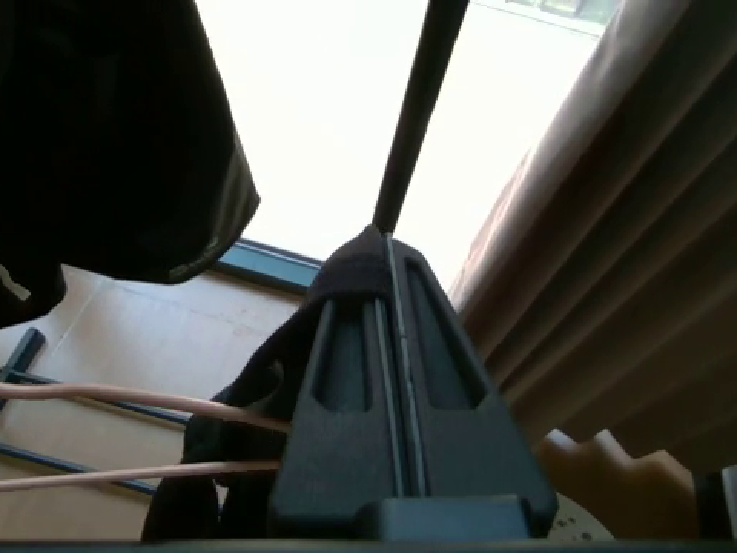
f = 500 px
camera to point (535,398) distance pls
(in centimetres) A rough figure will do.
111cm
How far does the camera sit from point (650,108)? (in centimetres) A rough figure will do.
58cm
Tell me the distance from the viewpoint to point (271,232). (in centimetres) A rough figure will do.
139cm
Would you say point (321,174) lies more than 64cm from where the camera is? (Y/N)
Y
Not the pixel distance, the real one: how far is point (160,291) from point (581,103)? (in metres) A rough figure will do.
1.16m
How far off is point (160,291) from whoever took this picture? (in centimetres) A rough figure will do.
137cm
